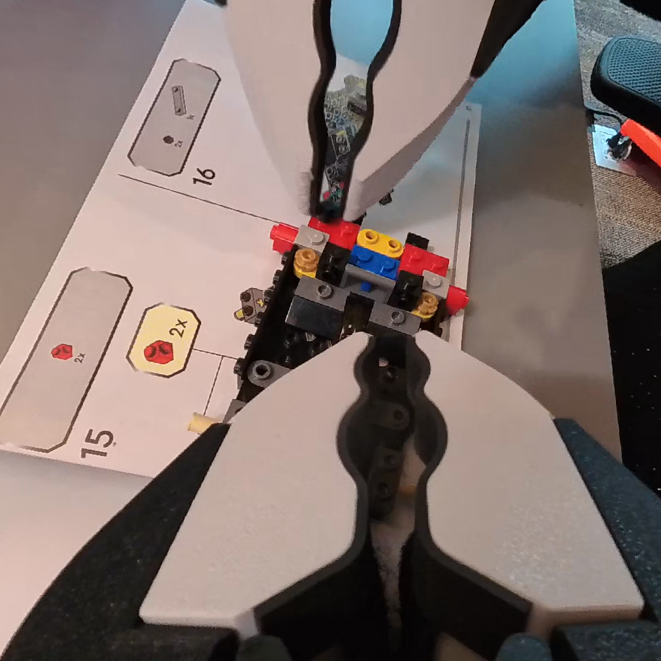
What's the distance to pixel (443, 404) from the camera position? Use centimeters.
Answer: 9.7 cm
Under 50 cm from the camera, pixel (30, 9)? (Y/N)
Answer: Y
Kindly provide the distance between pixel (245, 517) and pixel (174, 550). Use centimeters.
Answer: 1.0 cm
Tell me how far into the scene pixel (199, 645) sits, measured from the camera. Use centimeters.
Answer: 6.0 cm
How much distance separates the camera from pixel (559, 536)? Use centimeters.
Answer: 6.7 cm
